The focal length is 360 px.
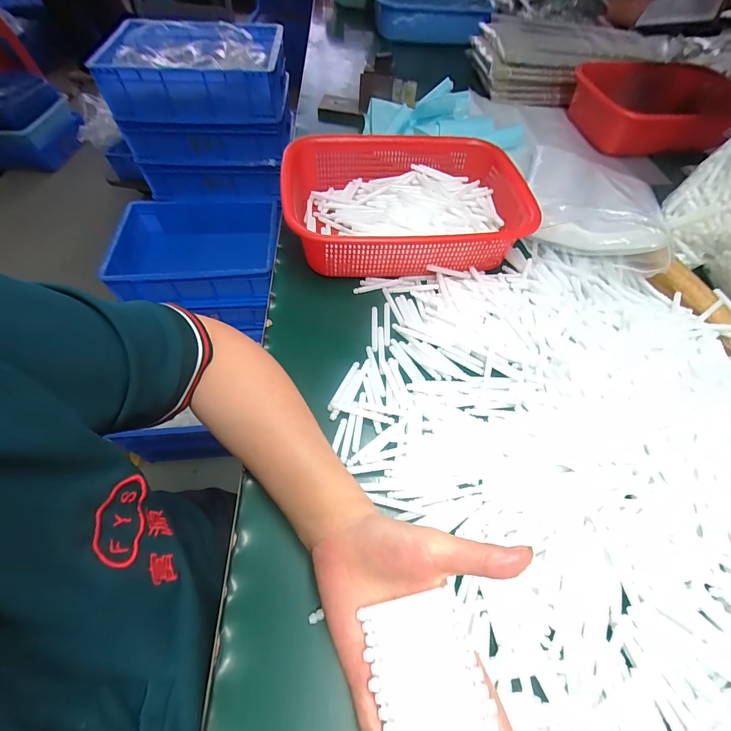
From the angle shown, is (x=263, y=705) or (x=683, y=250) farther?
(x=683, y=250)

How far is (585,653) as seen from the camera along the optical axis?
243mm

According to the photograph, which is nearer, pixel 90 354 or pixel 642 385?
pixel 90 354

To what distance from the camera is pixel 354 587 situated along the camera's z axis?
0.219 meters

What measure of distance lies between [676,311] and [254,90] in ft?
3.134

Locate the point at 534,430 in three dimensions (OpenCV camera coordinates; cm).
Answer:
(15.2, 5.9, 32.3)

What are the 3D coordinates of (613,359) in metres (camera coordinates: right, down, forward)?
(0.244, -0.006, 0.351)

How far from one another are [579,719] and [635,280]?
1.374 ft

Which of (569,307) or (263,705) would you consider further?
(569,307)

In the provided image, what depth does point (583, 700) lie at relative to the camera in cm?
22.8

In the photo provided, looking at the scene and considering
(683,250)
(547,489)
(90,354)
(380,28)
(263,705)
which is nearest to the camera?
(90,354)

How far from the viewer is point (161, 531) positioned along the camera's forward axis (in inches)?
8.90

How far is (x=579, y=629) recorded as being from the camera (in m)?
0.249

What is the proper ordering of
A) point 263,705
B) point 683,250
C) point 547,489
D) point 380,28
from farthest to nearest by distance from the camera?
point 380,28 > point 683,250 > point 547,489 > point 263,705

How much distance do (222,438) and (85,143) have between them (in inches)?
67.69

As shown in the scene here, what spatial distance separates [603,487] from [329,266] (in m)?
0.338

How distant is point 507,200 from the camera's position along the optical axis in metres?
0.465

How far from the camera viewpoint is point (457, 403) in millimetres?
344

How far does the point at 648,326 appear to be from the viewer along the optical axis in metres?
0.372

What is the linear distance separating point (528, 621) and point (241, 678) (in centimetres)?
20.0

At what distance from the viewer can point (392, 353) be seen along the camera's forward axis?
0.378 m

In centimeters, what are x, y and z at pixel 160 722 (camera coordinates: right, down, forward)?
(-10.9, 19.1, 19.3)

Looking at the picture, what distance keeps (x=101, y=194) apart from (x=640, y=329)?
6.508 ft
